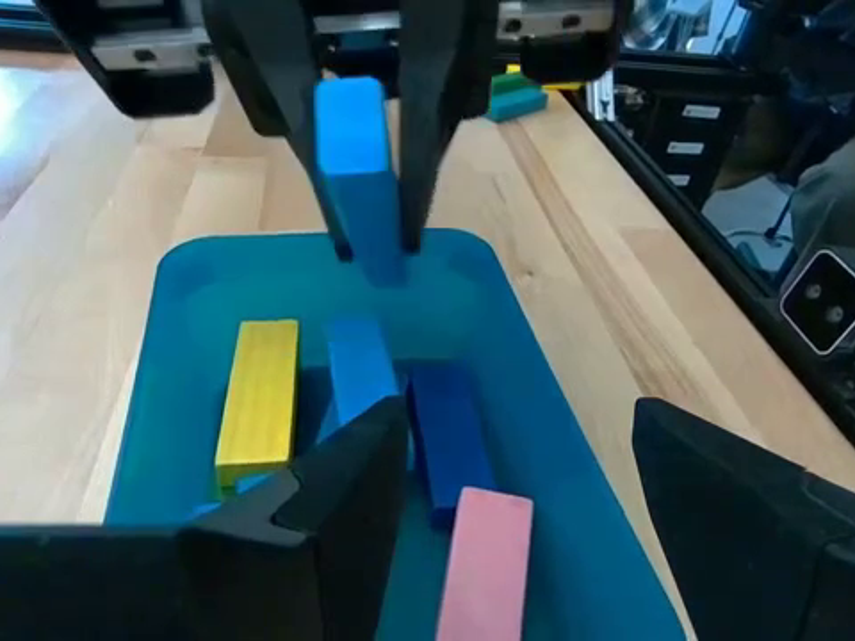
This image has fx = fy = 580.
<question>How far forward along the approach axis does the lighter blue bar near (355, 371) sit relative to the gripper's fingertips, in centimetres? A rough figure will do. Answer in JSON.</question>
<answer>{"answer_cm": 10}</answer>
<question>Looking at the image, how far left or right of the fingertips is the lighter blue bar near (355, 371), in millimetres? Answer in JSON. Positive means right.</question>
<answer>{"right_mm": -47}</answer>
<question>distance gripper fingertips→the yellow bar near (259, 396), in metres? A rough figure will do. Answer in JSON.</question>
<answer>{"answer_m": 0.12}</answer>
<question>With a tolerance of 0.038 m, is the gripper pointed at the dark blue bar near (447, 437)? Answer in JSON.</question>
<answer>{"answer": false}</answer>
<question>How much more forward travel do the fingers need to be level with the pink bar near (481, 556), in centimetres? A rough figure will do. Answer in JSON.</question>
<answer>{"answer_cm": 4}</answer>
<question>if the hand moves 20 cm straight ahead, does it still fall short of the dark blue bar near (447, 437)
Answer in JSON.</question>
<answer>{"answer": false}</answer>
